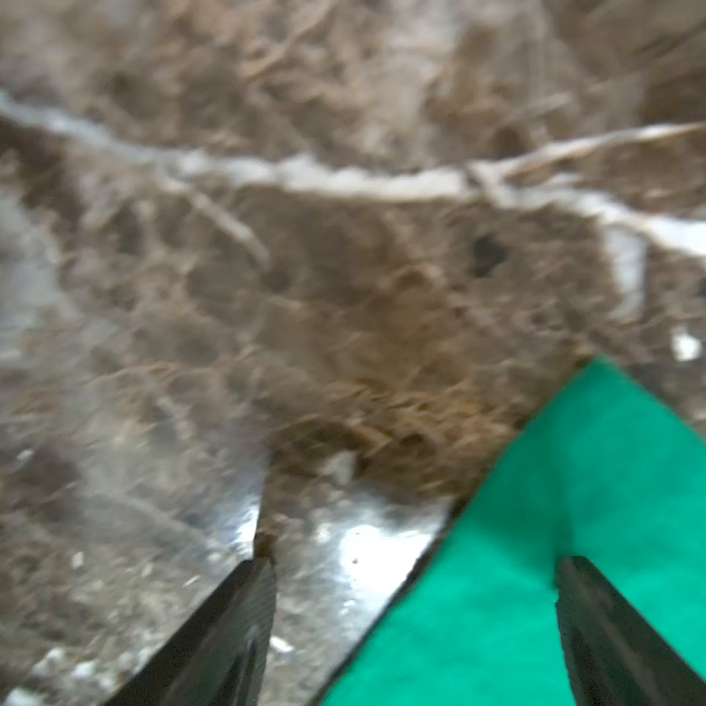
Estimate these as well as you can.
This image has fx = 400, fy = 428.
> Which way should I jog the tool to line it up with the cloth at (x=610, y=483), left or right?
Right.
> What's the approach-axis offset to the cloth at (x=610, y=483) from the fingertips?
0.9 centimetres.
